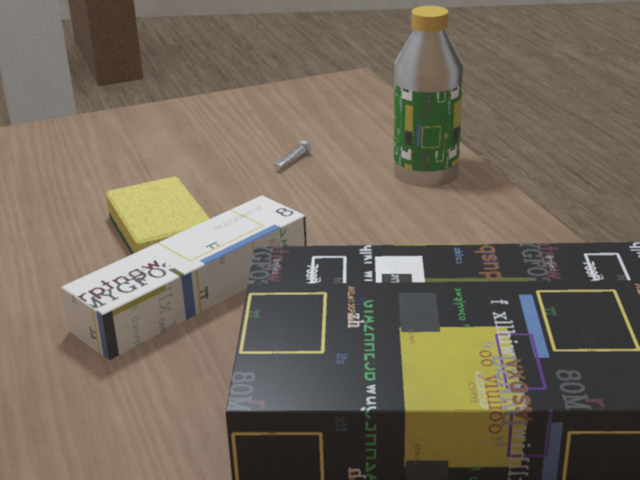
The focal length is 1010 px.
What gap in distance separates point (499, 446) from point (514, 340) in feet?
0.232

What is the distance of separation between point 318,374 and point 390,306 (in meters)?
0.081

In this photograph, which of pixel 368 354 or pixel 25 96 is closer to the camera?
pixel 368 354

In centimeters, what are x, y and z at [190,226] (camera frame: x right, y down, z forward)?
(-10.1, -1.1, 78.3)

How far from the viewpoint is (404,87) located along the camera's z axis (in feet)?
2.786

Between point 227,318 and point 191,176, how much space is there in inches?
9.32

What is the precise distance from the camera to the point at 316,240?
2.653ft

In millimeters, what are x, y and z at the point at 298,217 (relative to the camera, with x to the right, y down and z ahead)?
(-17, -17, 764)

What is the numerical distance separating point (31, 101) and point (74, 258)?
1.534 meters

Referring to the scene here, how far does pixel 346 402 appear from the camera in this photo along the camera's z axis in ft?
1.805

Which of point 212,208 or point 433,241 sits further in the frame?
point 212,208

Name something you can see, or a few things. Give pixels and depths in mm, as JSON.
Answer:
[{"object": "bottle", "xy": [427, 103], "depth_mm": 846}, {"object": "bolt", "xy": [294, 154], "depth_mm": 931}, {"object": "sponge", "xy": [153, 212], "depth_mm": 805}, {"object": "box", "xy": [176, 277], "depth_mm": 694}]

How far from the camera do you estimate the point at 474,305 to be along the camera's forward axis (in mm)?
629

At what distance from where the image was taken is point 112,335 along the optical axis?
67.0cm

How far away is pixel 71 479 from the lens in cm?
57.7

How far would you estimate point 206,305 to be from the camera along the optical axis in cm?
72.3

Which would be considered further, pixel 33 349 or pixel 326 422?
pixel 33 349

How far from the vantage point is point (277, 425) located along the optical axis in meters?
0.550
